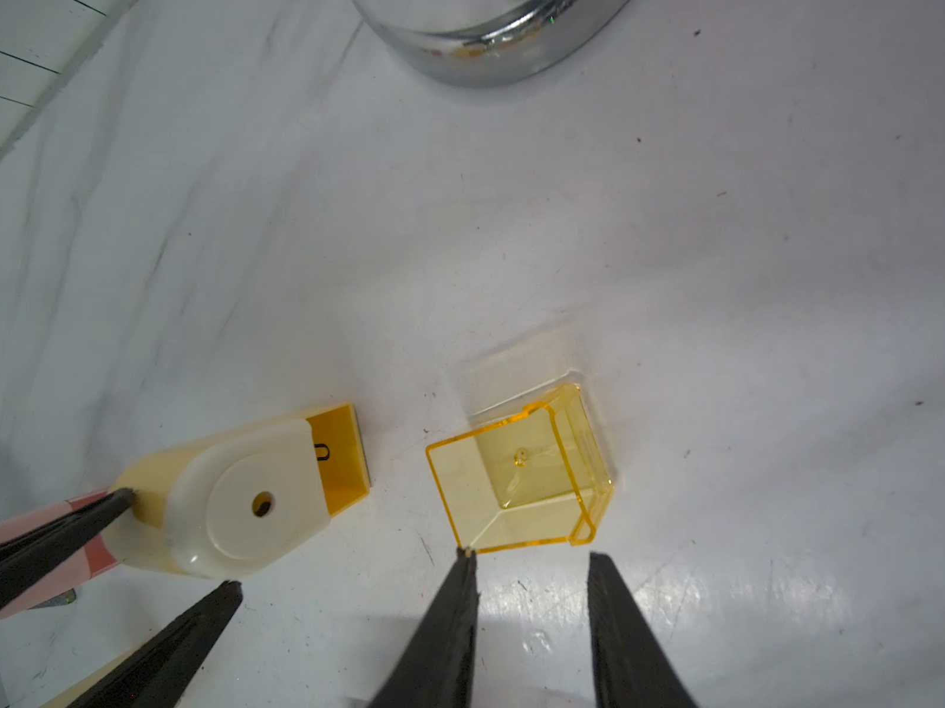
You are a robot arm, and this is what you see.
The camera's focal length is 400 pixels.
The left/right gap between the gripper fingers and the yellow pencil sharpener measures 4.1 inches left.
In the pointing direction, the distance still to close between the jaws and the yellow pencil sharpener is 1.7 inches.
Along the gripper's pointing direction, the yellow tray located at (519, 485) lies ahead of the fingertips by 2.9 inches.
